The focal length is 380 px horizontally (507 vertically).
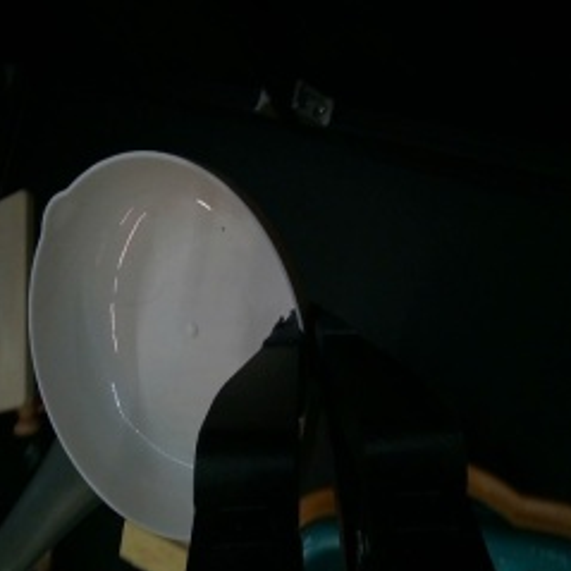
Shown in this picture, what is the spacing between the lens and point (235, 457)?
71 mm

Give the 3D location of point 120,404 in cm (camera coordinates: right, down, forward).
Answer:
(-7.5, 4.1, 17.0)

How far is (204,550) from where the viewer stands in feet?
0.219

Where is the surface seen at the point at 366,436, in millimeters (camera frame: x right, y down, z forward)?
(16, 22, 73)

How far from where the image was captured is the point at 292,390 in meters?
0.088

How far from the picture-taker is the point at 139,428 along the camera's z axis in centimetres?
17.0

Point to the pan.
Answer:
[161,338]

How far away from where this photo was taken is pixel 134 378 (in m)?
0.169

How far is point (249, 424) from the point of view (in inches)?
3.02

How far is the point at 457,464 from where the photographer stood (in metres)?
0.071

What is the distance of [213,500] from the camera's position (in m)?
0.070

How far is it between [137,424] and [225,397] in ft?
0.341

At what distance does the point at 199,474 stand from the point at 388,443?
0.036 metres

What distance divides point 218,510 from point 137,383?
0.369ft
